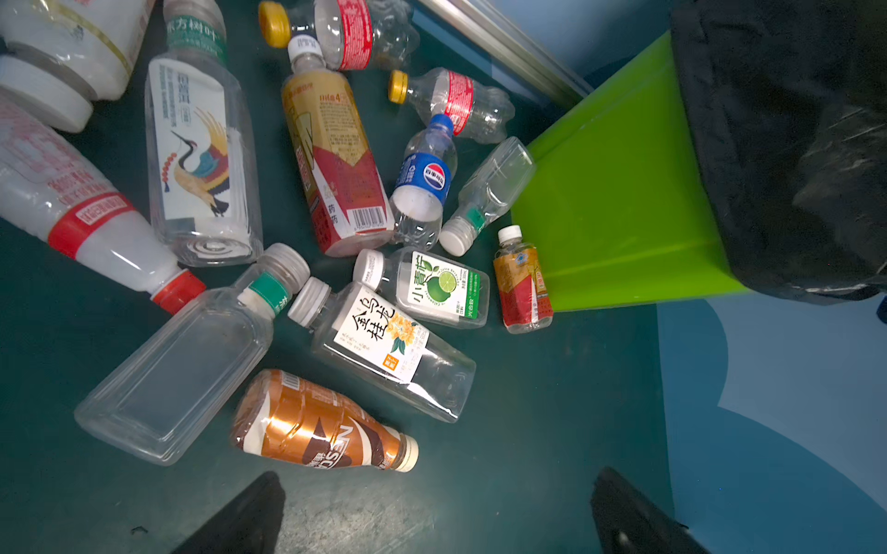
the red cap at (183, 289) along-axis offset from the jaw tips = 0.144 m
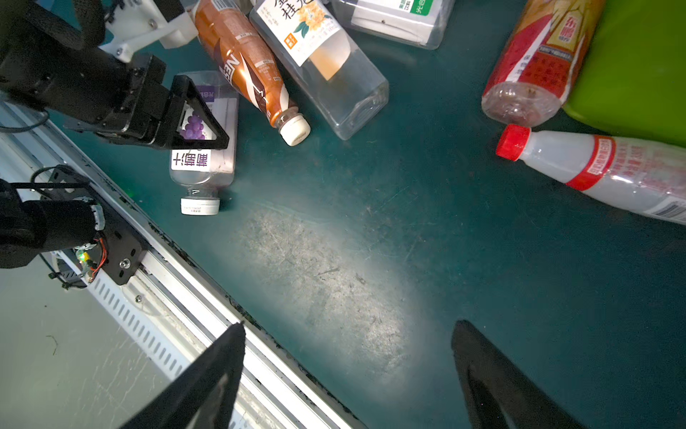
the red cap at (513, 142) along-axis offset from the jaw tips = 0.160 m
